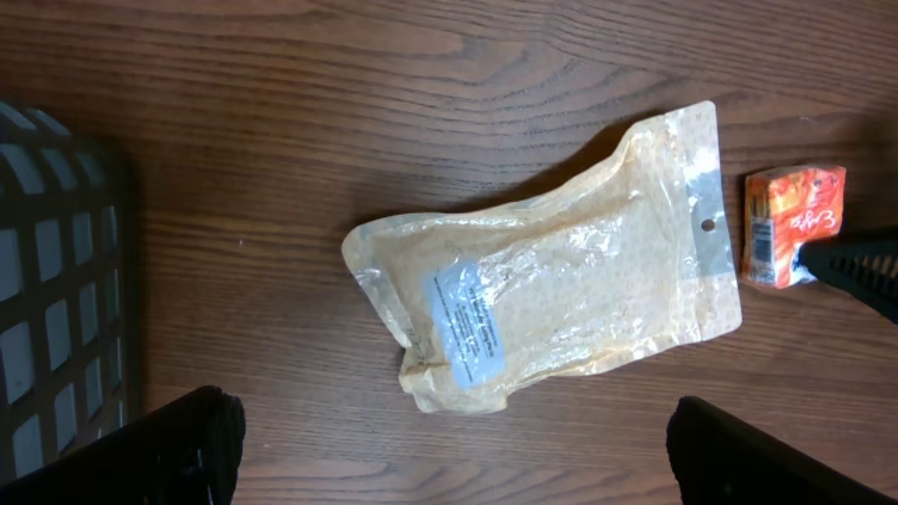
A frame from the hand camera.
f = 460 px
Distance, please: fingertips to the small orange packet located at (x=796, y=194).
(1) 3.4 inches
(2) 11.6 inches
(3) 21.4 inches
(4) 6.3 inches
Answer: 2
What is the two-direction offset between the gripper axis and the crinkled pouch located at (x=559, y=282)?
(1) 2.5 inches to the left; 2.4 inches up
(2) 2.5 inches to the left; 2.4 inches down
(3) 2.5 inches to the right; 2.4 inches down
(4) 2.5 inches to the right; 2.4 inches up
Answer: 3
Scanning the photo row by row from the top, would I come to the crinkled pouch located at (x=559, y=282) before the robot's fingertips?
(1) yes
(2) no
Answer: 1
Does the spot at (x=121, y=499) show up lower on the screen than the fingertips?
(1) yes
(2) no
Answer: 1
